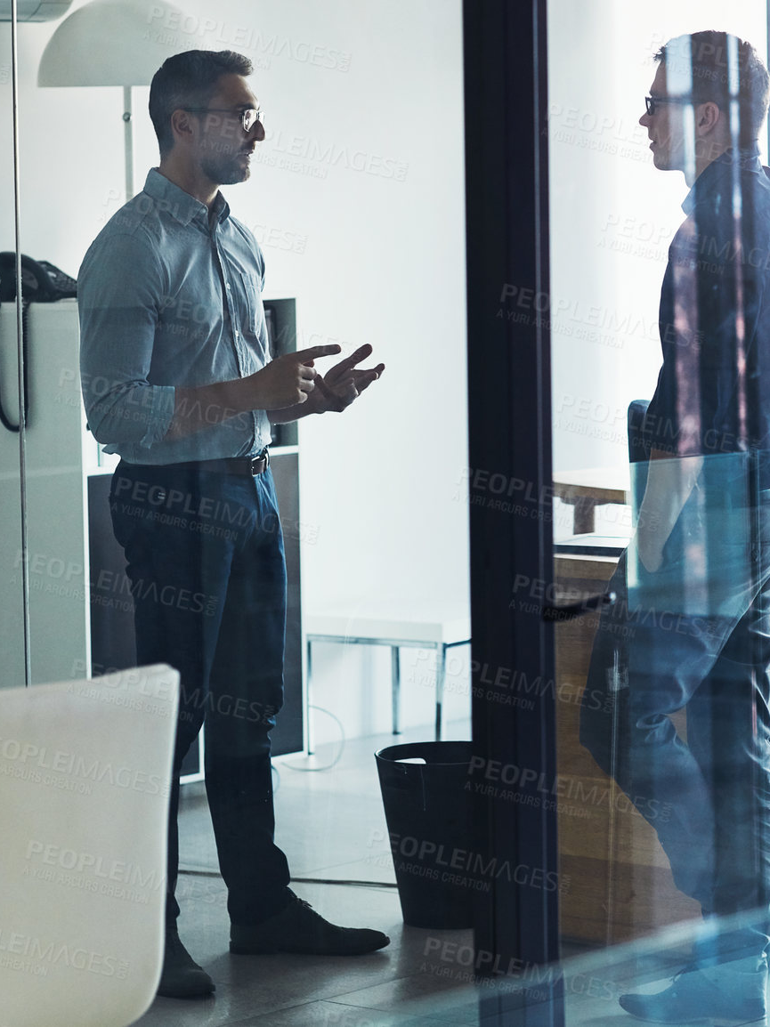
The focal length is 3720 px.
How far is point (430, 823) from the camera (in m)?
7.755
